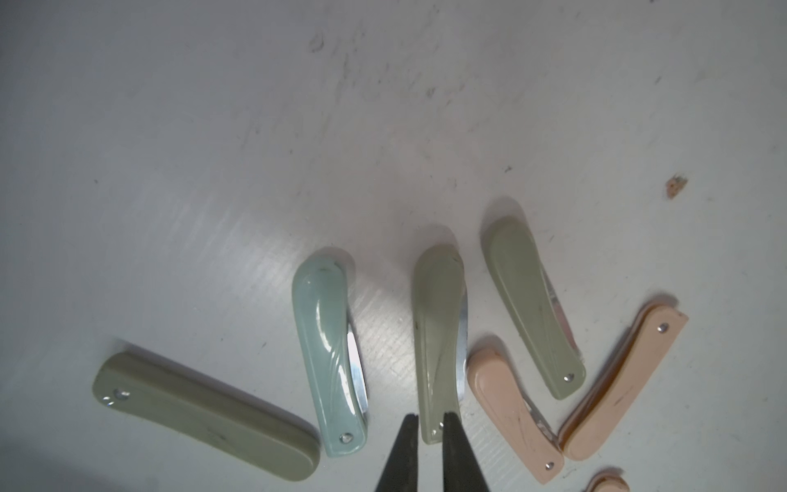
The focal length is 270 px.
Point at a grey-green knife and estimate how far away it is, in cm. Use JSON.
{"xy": [439, 341], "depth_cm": 12.8}
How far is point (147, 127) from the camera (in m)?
0.098
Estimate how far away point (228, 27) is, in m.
0.093
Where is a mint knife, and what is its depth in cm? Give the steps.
Pixel: (328, 353)
Opposite edges: (313, 254), (347, 454)
Size in pixels = √((347 − 313)² + (454 − 254)²) = 203 px
Actual size ≈ 9.9 cm
Distance = focal length × actual size ÷ size in pixels = 270 × 9.9 ÷ 203 = 13.2 cm
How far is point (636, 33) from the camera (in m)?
0.111
